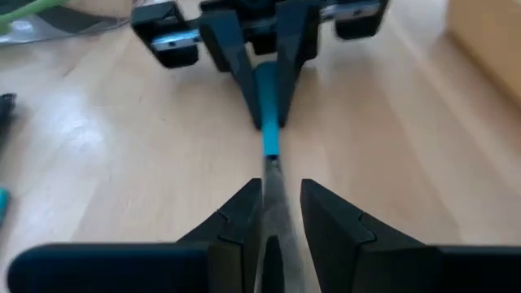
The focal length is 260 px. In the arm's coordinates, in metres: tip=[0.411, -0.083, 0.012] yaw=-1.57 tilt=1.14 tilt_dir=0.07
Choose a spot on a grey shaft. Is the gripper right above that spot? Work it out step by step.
Grey shaft: at (273, 183)
Going straight down, the gripper lands at: (287, 221)
Offset right in the image ≈ -0.007 m
Offset up in the image ≈ 0.022 m
Image right, in the arm's axes = (cos(yaw), sin(yaw)) = (cos(-1.57), sin(-1.57)) = (0.001, -1.000)
Image up, in the arm's axes = (-sin(yaw), cos(yaw)) = (1.000, 0.001)
Move = offset right × image right + offset up × image up = -0.007 × (0.001, -1.000) + 0.022 × (1.000, 0.001) = (0.022, 0.007) m
Target = tip + move = (0.411, -0.083) + (0.022, 0.007) = (0.433, -0.076) m
Length of the move = √(0.022² + 0.007²) = 0.023 m
Lined up (within 0.02 m)? 0.023 ≥ 0.02, so no
